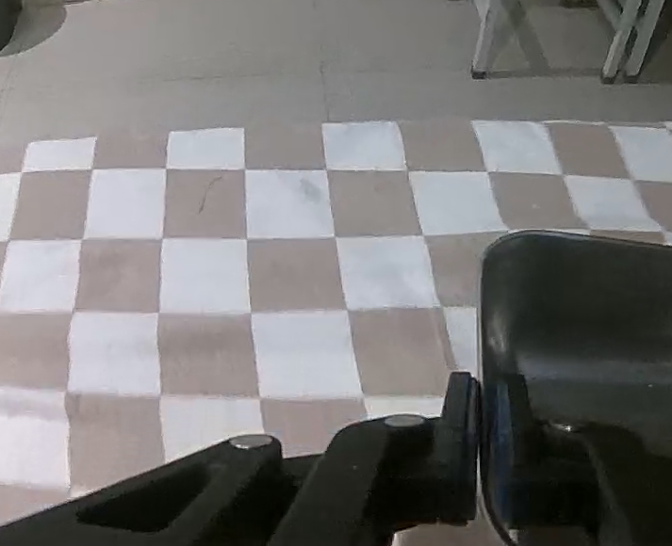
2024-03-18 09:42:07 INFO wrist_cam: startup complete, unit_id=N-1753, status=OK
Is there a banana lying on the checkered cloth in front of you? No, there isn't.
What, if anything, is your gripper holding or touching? My gripper has its jaws on either side of the edge of a shiny black tray-like object.
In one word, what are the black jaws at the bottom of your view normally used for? Gripping
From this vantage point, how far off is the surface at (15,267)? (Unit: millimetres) I'd estimate 289 mm.
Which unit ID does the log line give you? The unit ID in the log line is N-1753.
